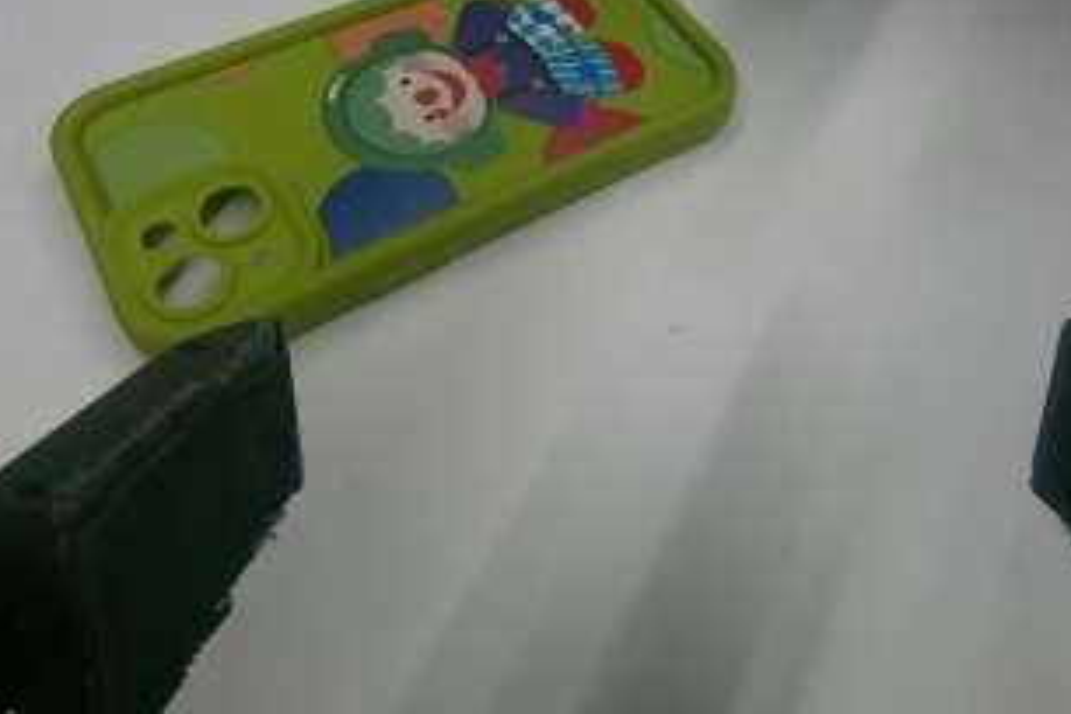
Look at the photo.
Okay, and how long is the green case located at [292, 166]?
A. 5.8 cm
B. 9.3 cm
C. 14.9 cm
C.
